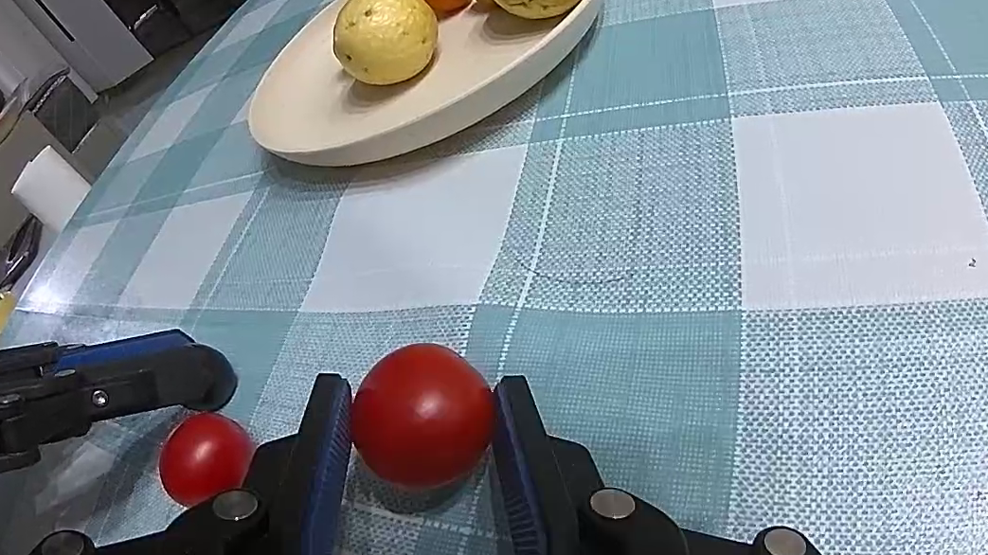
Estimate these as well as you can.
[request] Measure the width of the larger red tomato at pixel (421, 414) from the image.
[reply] around 0.030m
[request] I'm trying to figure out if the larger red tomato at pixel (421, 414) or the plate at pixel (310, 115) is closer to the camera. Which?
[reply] the larger red tomato
